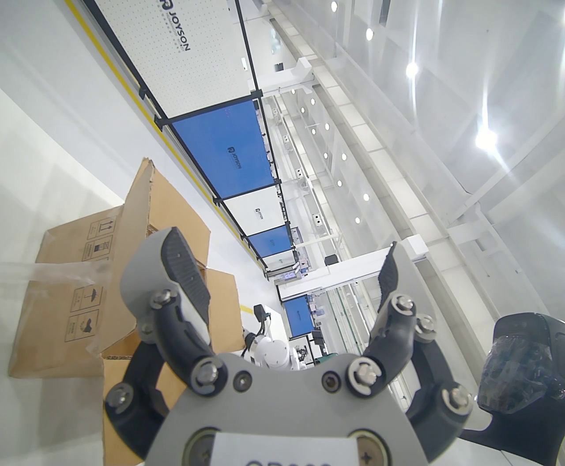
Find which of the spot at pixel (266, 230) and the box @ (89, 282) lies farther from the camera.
The spot at pixel (266, 230).

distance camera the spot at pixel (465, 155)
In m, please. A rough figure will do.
About 4.4 meters.

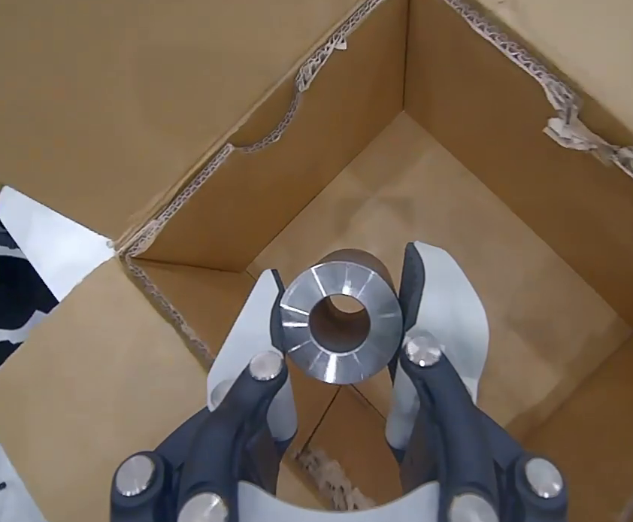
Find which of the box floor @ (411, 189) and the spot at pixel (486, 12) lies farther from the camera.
The box floor @ (411, 189).

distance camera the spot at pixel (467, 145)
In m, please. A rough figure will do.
About 0.3 meters.

